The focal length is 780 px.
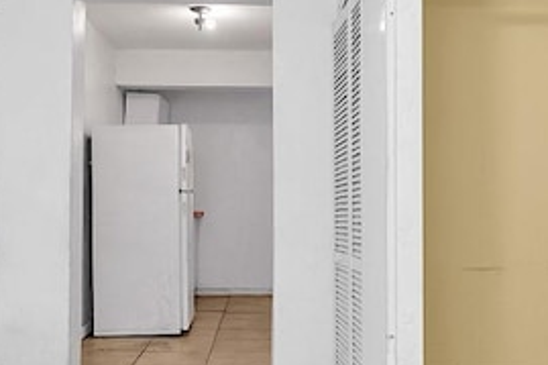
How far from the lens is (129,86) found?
7848 millimetres

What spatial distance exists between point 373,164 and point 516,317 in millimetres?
788

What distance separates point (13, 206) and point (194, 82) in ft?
13.3

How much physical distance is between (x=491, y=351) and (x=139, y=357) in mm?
3091

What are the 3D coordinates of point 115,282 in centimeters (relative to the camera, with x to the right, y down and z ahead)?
(-123, 78, 605)

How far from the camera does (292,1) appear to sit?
155 inches

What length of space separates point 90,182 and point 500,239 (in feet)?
14.6

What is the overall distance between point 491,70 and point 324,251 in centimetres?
147

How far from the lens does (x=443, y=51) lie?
267 cm

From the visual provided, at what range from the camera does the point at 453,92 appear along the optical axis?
8.69 ft

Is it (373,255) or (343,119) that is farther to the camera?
(343,119)

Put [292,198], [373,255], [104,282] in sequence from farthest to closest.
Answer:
[104,282], [292,198], [373,255]

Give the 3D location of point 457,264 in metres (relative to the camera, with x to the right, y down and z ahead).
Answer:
(0.63, 0.28, 2.60)

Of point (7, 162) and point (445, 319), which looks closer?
point (445, 319)

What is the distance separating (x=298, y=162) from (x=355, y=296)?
1.13 meters

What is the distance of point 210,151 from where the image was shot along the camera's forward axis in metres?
8.91

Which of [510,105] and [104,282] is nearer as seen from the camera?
[510,105]

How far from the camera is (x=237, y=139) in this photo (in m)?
8.91

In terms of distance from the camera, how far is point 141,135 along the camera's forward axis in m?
6.14

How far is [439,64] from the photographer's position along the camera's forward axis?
266cm

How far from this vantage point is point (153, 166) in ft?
20.0

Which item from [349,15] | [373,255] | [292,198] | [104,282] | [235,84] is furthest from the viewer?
[235,84]

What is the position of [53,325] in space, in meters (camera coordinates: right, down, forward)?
(-1.08, 0.70, 3.83)
